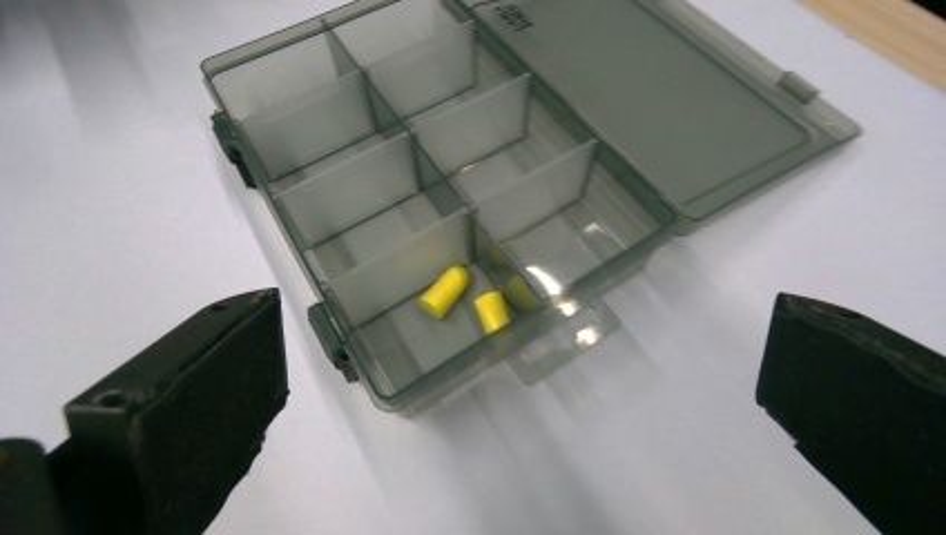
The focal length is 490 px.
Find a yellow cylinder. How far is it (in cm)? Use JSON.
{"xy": [438, 299], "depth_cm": 20.1}
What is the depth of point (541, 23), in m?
0.298
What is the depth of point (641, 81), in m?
0.275
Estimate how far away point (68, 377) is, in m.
0.206
